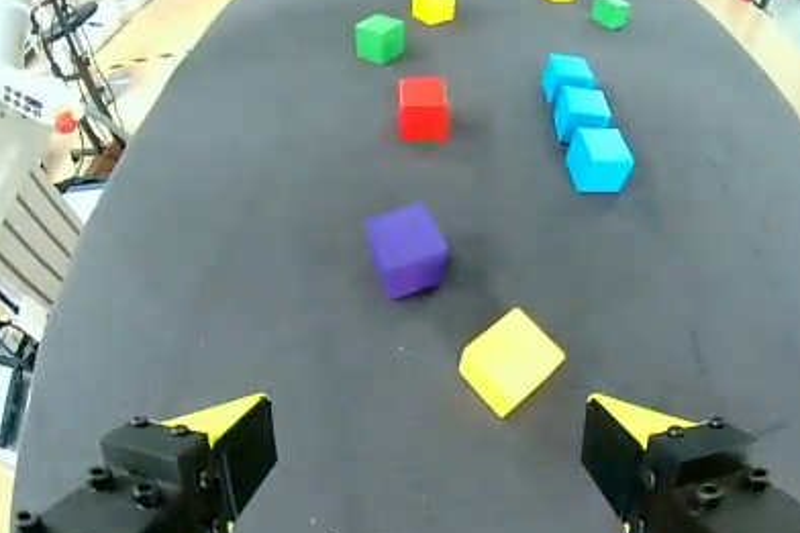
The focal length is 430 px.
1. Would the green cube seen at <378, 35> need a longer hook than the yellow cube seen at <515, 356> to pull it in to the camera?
yes
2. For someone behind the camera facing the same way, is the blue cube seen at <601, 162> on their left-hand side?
no
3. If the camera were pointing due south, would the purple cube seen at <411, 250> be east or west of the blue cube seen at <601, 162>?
east
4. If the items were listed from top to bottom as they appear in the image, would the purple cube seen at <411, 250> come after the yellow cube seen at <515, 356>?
no
